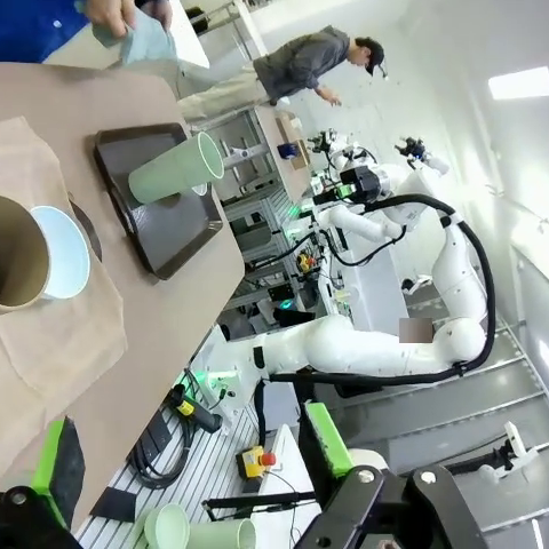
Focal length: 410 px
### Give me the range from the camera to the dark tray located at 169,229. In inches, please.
32.7 inches

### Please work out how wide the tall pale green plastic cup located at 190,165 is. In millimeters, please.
74 millimeters

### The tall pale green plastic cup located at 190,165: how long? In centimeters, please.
17.5 centimeters

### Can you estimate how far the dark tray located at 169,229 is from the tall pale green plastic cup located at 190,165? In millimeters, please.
190 millimeters

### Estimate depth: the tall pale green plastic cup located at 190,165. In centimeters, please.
67.0 centimeters

